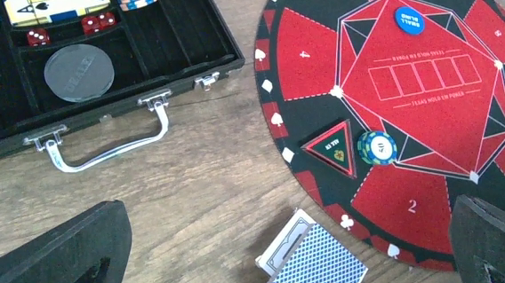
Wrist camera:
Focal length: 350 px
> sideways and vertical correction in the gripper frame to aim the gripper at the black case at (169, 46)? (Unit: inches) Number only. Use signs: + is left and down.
(+5.2, +1.7)
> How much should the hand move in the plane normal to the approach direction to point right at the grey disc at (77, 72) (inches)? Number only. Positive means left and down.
(+8.1, +2.1)
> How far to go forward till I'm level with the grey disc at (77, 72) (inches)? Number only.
9.6
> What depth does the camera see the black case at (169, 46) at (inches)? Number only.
15.1
